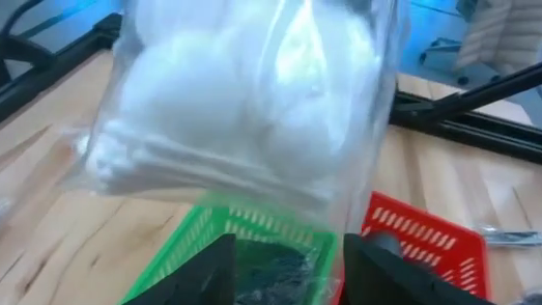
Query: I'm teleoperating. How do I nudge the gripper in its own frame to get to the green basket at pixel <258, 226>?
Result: Move the gripper 2 cm left, 7 cm down and 17 cm forward.
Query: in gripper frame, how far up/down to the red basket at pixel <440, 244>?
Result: The up/down move of the end effector in its own frame that lines it up with the red basket at pixel <440, 244> is 10 cm down.
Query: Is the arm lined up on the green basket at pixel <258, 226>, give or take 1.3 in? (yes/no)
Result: no
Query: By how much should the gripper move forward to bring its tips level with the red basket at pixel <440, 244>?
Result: 18 cm forward.
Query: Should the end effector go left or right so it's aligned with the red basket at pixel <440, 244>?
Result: My answer: right.
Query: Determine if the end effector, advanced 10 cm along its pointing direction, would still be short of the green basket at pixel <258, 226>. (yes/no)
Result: yes
